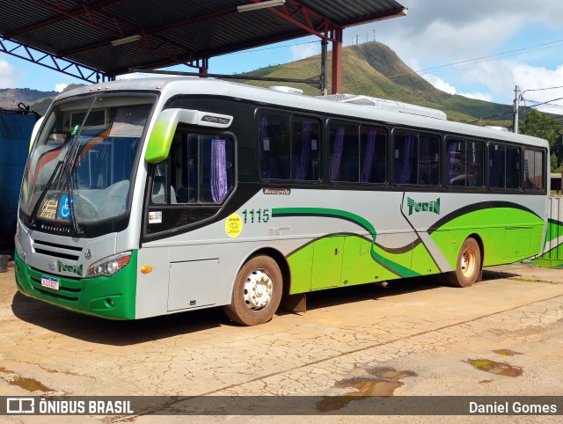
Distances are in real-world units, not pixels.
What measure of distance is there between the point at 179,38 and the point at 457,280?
11.9 metres

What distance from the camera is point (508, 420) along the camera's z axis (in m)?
5.77

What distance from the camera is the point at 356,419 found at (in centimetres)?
568

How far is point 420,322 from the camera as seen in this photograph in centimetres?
998

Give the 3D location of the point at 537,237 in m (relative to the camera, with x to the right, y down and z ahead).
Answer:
(6.07, 0.62, 16.02)

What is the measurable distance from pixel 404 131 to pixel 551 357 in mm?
5071

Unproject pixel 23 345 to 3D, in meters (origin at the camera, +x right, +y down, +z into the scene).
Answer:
(-2.96, 1.53, 7.71)

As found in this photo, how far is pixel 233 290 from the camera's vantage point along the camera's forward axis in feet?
28.5

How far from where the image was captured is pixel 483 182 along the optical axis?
14141 mm

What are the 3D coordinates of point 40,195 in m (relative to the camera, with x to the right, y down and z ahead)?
(-3.00, -0.20, 8.38)

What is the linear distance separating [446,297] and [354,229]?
3061 millimetres

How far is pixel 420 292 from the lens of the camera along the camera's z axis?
13266 millimetres

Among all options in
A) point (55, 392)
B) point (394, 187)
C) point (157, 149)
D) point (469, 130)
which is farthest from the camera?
point (469, 130)

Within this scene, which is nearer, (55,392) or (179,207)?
(55,392)

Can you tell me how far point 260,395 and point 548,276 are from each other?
12398 mm

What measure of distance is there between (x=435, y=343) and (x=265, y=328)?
2.22 m

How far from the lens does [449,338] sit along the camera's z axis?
889cm

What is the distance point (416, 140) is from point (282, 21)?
8120mm

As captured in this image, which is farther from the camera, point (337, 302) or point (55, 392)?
point (337, 302)

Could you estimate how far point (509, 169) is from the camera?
49.3 feet

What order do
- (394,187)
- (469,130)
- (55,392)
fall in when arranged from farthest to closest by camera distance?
1. (469,130)
2. (394,187)
3. (55,392)

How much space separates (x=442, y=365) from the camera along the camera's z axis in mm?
7484
